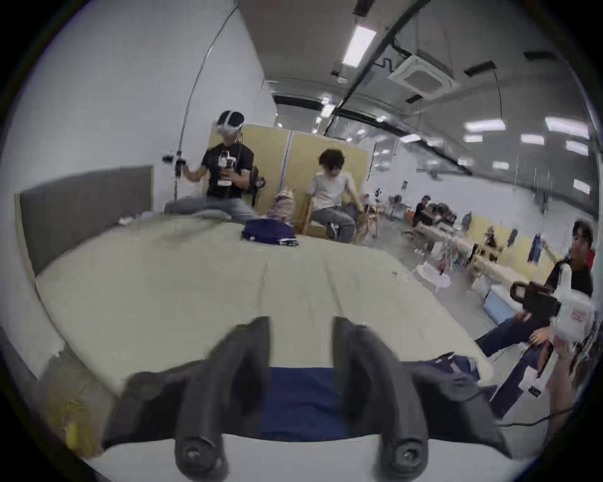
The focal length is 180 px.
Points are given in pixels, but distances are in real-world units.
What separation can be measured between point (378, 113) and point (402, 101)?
1.358m

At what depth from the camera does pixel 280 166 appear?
202.9cm

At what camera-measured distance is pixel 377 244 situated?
3.233 meters

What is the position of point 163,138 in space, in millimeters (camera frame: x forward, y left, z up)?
(1088, 1217, 915)

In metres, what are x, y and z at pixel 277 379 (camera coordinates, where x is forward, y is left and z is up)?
(0.327, 0.054, -0.315)

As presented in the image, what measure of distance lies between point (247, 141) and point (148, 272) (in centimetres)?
187.6

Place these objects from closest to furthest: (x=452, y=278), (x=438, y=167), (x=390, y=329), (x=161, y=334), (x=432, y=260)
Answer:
1. (x=161, y=334)
2. (x=390, y=329)
3. (x=452, y=278)
4. (x=432, y=260)
5. (x=438, y=167)

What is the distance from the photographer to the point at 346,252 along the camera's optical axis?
1.178 meters

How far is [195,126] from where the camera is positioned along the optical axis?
1478mm

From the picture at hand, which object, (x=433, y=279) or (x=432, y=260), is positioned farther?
(x=432, y=260)

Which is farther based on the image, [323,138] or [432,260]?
[432,260]

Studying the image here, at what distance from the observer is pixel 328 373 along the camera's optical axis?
357 millimetres

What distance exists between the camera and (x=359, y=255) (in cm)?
116.3

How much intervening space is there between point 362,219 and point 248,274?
1365 mm

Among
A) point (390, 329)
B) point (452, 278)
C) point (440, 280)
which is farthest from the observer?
point (452, 278)

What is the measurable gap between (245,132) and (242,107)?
1389 mm

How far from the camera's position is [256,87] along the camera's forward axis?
2.752 m

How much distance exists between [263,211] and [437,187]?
30.378ft

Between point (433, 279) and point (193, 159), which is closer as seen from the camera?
point (433, 279)

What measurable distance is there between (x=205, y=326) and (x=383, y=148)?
8.570 meters

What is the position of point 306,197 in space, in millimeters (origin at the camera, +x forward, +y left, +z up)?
(2069, -58, 525)

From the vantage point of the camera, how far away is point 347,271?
91.1cm

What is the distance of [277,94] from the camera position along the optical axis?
17.722 feet
